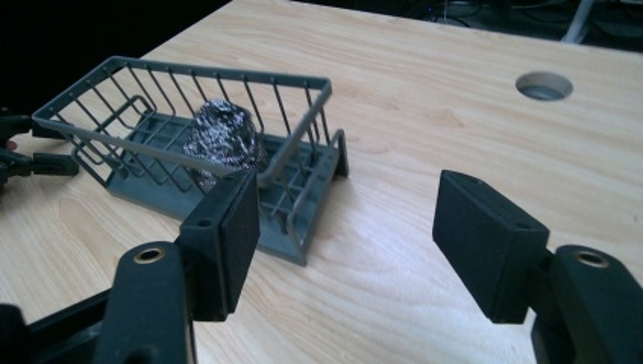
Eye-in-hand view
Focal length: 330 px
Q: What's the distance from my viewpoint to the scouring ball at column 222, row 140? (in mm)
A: 221 mm.
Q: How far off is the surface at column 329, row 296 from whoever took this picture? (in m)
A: 0.233 m.
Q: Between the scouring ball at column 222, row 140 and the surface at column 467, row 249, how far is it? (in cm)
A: 17.7 cm.
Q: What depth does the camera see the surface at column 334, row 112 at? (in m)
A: 0.361 m.
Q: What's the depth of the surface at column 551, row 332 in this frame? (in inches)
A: 2.5 in.
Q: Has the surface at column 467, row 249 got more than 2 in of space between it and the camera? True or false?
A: True.
